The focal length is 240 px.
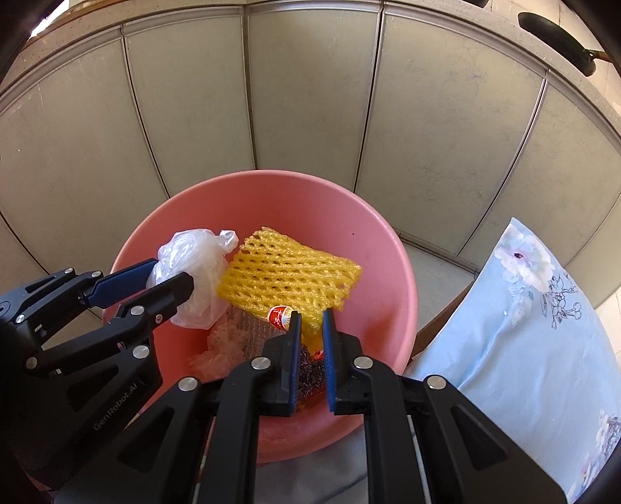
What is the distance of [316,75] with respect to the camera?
49.2 cm

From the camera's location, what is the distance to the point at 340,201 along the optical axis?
201 mm

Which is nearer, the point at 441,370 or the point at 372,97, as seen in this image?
the point at 441,370

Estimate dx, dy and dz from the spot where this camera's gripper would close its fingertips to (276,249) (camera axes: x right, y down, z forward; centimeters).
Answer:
(-2.4, -4.1, 2.2)

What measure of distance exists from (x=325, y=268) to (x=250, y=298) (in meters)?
0.05

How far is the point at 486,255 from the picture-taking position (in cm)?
62.8

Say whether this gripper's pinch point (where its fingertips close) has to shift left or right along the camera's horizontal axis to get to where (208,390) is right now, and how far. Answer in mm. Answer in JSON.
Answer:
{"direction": "left", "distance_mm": 36}

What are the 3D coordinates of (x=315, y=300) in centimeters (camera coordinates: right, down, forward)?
(0.2, 2.4, 12.8)

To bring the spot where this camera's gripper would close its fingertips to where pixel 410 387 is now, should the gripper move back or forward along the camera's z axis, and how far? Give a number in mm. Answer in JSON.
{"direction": "back", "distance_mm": 60}

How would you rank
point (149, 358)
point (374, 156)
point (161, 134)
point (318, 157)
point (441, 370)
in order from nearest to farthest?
point (149, 358), point (441, 370), point (161, 134), point (374, 156), point (318, 157)

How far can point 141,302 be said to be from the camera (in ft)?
0.31

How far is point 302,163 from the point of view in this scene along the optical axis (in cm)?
74.1

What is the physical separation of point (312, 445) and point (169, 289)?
0.11 m

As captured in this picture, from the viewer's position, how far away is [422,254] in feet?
2.53

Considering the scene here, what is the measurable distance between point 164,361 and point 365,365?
0.18 meters

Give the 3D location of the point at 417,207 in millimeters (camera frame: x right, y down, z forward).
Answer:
(316, -145, 655)

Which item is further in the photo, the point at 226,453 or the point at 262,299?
the point at 262,299

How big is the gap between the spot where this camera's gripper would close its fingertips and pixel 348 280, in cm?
3.0

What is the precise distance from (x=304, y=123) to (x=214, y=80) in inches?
11.70

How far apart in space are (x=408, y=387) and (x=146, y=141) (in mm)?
601

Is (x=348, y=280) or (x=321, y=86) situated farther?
(x=321, y=86)

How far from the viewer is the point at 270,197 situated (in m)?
0.22

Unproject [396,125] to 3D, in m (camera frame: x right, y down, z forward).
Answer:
(0.214, -0.329, 0.509)

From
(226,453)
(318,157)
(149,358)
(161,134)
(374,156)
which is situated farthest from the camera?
(318,157)

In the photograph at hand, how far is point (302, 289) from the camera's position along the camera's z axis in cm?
13.5

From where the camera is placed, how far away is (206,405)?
2.40 inches

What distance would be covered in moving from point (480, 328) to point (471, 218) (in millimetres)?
592
